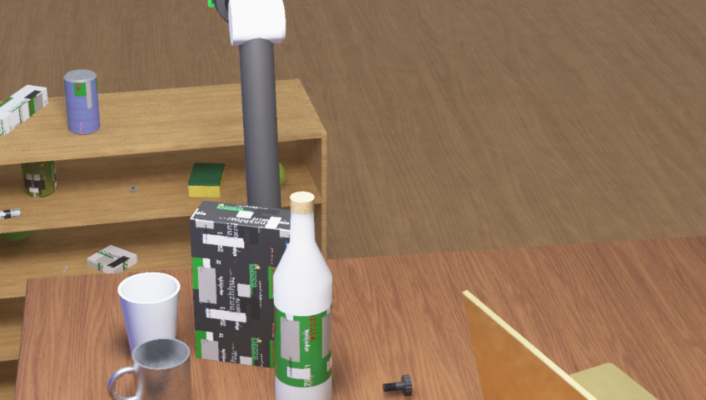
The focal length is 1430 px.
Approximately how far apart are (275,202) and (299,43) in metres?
3.66

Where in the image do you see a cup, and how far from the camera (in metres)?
(149, 307), 1.935 metres

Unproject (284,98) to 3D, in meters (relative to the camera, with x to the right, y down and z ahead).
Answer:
(-0.151, -0.222, 3.139)

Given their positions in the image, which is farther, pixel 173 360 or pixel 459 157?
pixel 459 157

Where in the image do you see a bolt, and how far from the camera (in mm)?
(400, 386), 1929 mm

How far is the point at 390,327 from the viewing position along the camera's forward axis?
209.4cm

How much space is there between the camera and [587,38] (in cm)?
571.2

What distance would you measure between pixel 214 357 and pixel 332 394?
185 millimetres

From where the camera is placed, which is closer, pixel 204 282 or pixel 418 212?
pixel 204 282

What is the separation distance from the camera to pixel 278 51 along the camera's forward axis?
555.5 centimetres

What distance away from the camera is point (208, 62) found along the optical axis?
5445 mm

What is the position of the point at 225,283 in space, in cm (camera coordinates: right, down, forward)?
(-17.4, 11.4, 195.0)

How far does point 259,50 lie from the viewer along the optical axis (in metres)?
1.98

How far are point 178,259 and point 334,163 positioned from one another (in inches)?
62.49

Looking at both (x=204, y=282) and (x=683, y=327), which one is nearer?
(x=204, y=282)

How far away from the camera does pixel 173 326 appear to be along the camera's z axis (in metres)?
1.98

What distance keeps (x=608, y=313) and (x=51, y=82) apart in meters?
3.50

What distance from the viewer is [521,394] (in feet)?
5.83

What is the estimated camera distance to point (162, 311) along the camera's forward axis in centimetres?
194.7
